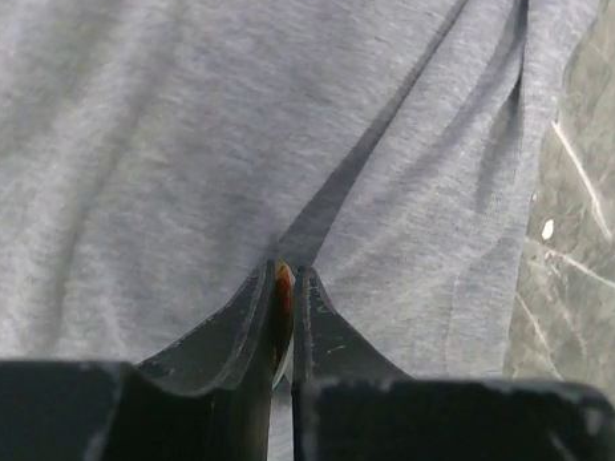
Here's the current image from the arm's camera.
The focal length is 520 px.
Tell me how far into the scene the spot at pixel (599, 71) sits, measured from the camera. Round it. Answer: About 20 cm.
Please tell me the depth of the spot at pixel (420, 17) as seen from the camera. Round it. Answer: About 18 cm.
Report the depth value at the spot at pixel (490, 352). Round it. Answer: About 21 cm.
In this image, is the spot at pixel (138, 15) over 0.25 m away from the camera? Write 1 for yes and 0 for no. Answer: 0
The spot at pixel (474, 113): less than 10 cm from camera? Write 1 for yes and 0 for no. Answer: 0
